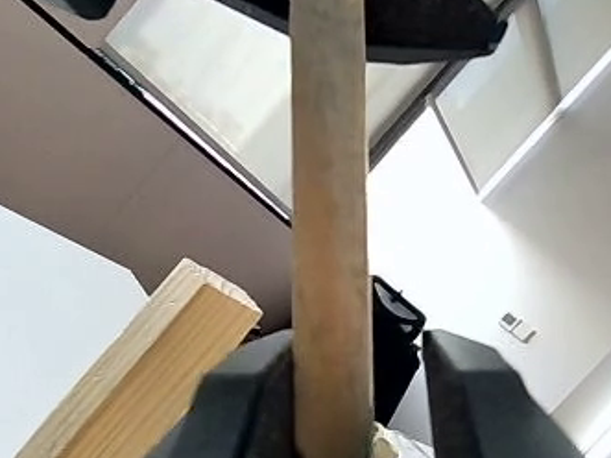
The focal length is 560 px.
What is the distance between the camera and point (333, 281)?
9.5 centimetres.
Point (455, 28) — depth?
13.7 centimetres.
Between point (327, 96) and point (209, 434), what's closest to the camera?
Point (209, 434).
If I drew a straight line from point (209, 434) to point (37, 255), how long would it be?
73.3 centimetres.
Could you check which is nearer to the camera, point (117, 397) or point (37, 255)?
Point (117, 397).
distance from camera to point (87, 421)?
18.8 centimetres.
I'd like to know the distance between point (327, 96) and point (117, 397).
13.6 centimetres.
